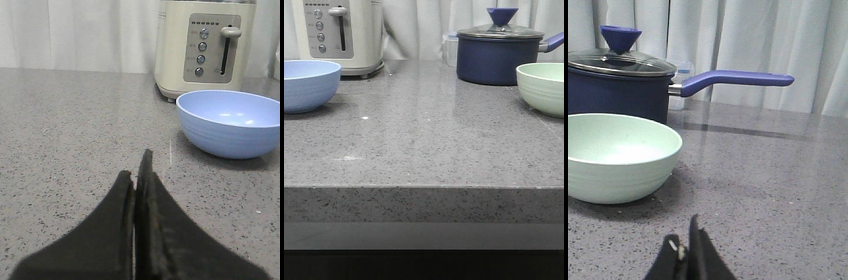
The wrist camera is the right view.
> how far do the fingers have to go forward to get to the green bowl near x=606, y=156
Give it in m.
Something like 0.263m.
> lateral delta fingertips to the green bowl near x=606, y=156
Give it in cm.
Maybe 8.5cm to the left.
